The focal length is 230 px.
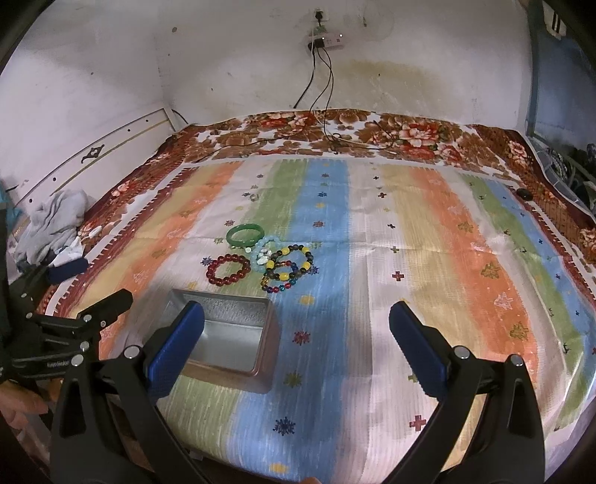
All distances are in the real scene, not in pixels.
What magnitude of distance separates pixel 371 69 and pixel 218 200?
0.921 m

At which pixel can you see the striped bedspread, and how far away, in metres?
(428, 238), 0.391 metres

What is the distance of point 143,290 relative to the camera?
0.337 m

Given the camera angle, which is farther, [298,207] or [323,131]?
[323,131]

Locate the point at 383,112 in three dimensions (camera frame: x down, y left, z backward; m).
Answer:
(-0.627, -0.417, -0.930)

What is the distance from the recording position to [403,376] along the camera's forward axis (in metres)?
0.210

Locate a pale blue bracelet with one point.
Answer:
(262, 253)

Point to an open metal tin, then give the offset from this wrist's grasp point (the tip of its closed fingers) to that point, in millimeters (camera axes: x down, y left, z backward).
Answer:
(227, 335), offset (91, 97, -152)

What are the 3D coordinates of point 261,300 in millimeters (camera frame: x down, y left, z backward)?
(67, 42, -250)

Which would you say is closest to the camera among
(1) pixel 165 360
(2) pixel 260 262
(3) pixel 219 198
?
(1) pixel 165 360

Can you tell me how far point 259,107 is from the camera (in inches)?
41.47

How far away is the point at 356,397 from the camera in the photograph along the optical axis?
0.660 ft

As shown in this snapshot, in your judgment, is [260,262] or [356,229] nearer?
[260,262]

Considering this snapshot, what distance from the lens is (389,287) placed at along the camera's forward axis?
0.324 meters

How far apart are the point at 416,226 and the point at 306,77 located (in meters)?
0.928

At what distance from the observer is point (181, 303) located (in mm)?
278

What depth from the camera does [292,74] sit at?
90.2 centimetres

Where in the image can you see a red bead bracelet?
(228, 268)

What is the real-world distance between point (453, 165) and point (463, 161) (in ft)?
0.356

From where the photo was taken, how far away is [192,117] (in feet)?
3.711

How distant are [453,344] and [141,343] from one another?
1.438 feet

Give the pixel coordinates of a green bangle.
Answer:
(245, 236)
